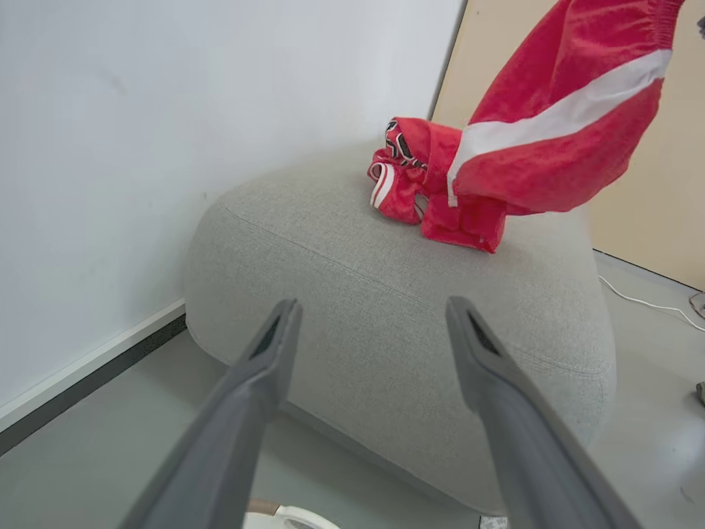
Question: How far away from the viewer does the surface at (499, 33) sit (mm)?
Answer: 1313 millimetres.

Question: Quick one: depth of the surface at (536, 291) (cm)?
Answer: 40.5 centimetres.

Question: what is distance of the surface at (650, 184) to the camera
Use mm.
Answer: 1352 millimetres.

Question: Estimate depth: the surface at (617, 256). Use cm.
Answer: 150.0 centimetres.

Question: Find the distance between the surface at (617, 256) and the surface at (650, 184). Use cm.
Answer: 32.2 centimetres.

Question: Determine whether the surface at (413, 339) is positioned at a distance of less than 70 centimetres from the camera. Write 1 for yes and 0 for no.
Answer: 1

